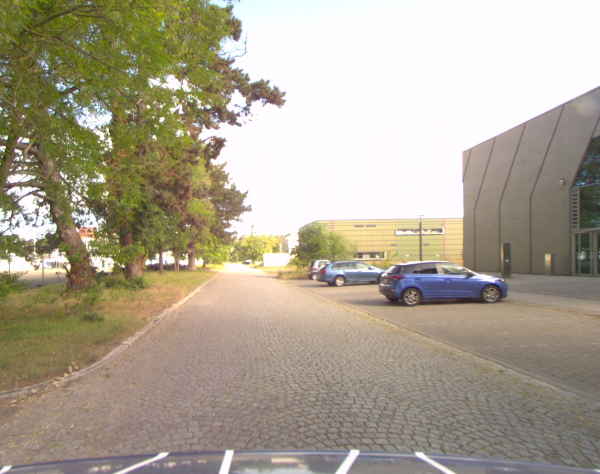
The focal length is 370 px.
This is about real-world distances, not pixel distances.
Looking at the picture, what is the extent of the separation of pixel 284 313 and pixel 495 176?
2476 cm

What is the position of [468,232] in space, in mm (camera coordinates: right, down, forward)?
(13038, -213, 33471)

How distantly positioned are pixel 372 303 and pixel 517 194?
18.4 meters

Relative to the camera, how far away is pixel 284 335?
8038mm

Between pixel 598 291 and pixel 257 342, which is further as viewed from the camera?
pixel 598 291

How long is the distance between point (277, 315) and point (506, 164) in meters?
24.5

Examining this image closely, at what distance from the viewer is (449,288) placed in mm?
13261

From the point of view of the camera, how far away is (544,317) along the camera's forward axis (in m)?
11.3

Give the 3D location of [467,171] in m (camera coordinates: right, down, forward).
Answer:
(12.89, -5.10, 33.78)

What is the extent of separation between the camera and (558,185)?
83.4 feet

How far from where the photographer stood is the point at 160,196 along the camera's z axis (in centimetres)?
1731

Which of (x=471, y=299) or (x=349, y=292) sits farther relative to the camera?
(x=349, y=292)

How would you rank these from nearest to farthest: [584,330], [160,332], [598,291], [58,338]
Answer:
1. [58,338]
2. [160,332]
3. [584,330]
4. [598,291]

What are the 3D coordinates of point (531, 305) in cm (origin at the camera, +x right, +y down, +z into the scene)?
(706, 226, 1327)

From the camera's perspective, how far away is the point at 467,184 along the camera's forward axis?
3369cm

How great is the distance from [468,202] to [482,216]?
2181 mm

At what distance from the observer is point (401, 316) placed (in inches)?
464

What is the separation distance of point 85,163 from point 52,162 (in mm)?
320

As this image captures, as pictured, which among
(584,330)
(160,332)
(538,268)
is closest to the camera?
(160,332)

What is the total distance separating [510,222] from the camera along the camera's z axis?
2896 centimetres

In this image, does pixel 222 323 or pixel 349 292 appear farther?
pixel 349 292

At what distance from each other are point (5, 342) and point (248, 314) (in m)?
6.44

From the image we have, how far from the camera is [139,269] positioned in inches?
591
